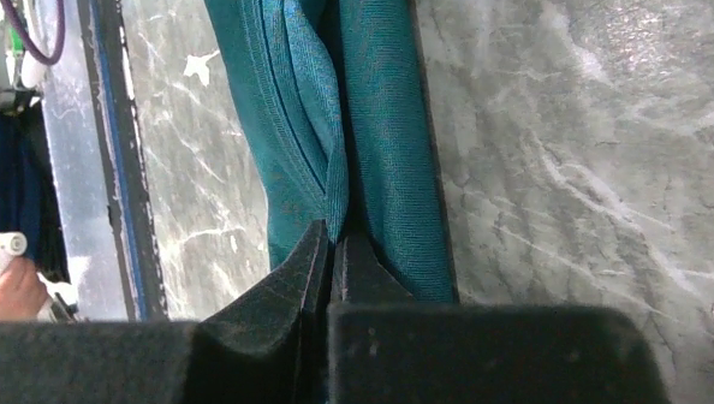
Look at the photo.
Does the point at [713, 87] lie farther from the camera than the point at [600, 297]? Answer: no
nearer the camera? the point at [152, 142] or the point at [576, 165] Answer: the point at [576, 165]
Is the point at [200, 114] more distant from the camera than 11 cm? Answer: yes
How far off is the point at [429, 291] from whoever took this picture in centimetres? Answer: around 12.6 cm
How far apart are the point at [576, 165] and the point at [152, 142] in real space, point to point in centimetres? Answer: around 28.2 cm
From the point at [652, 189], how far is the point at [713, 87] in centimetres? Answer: around 1.9 cm
